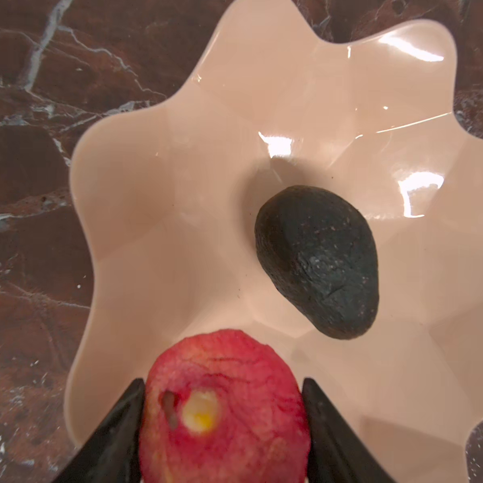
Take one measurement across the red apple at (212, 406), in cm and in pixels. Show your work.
Physical size ≈ 4.8 cm
Edge pixels: (144, 406), (303, 406)
Apparent size = 303 - 144 = 159 px
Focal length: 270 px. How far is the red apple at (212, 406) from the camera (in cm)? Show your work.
Depth = focal length · physical size / apparent size = 270 · 4.8 / 159 = 8.2 cm
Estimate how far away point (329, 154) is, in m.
0.177
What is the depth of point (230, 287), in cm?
17.4
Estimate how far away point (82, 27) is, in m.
0.169
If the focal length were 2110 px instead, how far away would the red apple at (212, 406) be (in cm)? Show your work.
Depth = focal length · physical size / apparent size = 2110 · 4.8 / 159 = 63.7 cm
